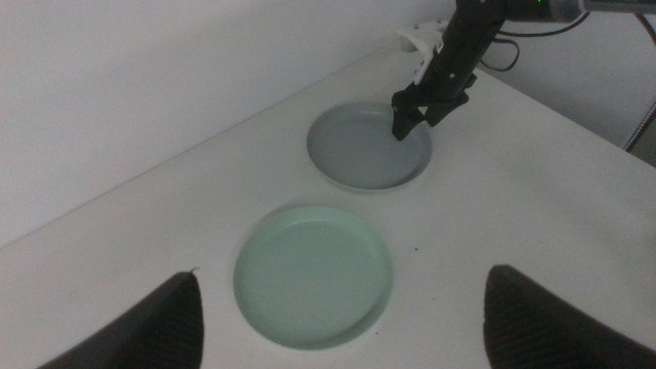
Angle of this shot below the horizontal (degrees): 48
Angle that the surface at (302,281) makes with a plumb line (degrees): 87
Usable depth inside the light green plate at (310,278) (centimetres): 1.5
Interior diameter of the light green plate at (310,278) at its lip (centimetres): 17.6
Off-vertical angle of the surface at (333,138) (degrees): 88
